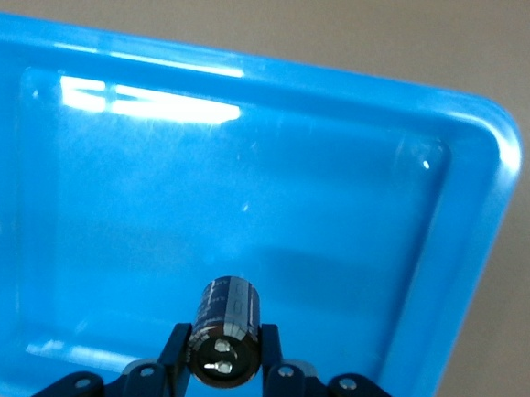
Q1. If you measured the capacitor with a tape, what would you get along its longest side? (Unit: cm)
A1. Looks like 4.7 cm.

Q2. What width must the gripper clear to close on the capacitor? (Unit: cm)
A2. 2.6 cm wide.

Q3. Depth-wise, which is further back, the capacitor or the blue tray?
A3. It's the blue tray.

